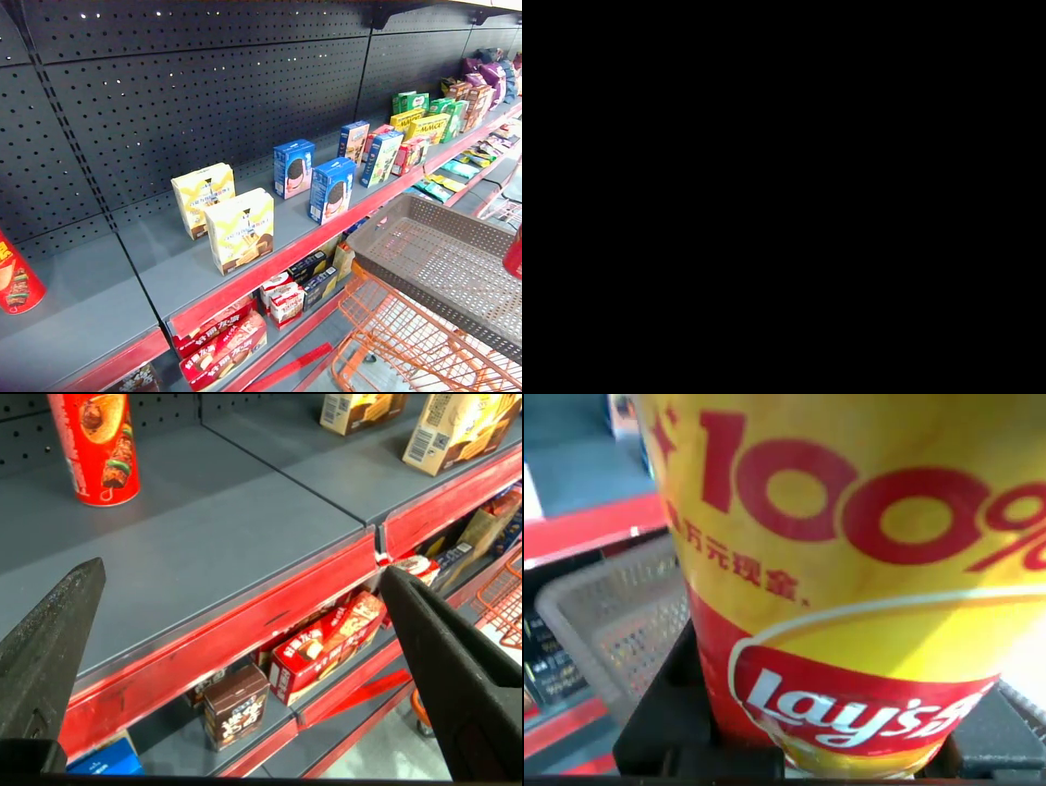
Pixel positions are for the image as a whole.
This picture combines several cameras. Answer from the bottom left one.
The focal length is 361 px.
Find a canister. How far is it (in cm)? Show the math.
Location: (94, 448)
Opposite edges: (64, 452), (134, 442)
Apparent span = √((134 − 64)² + (452 − 442)²) = 71 px
Physical span ≈ 6.1 cm
Depth = focal length × physical span / apparent span = 361 × 6.1 / 71 = 31.0 cm
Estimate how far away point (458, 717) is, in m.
0.085
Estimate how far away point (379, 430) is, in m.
0.463
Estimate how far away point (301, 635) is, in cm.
61.4
